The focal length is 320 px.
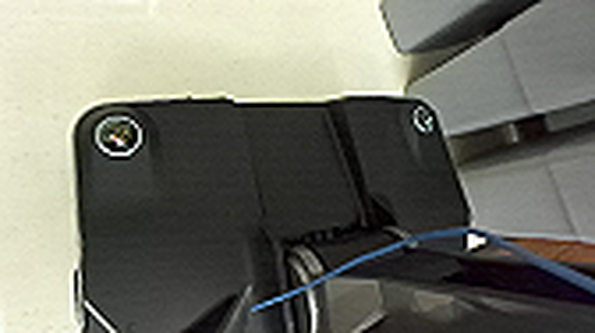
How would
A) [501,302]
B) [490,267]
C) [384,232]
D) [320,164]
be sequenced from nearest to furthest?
1. [501,302]
2. [490,267]
3. [384,232]
4. [320,164]

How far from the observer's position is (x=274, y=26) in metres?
0.893

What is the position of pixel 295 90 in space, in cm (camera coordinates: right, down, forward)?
(-0.4, -20.8, 88.1)

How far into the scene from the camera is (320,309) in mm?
357

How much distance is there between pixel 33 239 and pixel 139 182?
1.064 ft

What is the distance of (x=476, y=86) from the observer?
2.679 ft

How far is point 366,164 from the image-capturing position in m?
0.559

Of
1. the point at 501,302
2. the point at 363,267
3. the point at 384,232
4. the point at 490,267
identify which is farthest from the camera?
the point at 384,232

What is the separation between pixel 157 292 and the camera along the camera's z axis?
1.305ft

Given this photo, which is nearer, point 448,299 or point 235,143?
point 448,299

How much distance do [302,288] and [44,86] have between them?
2.139 feet

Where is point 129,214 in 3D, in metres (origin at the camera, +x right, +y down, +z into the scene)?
(-0.213, 0.061, 0.408)

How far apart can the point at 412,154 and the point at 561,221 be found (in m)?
0.412

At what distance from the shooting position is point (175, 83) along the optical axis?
748mm

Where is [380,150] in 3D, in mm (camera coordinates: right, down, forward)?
(151, -29, 582)

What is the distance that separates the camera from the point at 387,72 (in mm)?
1035

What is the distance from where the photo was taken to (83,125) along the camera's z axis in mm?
409

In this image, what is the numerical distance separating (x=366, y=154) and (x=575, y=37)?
19.72 inches

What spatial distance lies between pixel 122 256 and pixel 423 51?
1015mm

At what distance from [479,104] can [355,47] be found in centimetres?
39.6

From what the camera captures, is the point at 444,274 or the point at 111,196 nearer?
the point at 444,274

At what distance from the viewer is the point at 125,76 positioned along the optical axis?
70.4cm

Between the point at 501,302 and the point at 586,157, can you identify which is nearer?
the point at 501,302
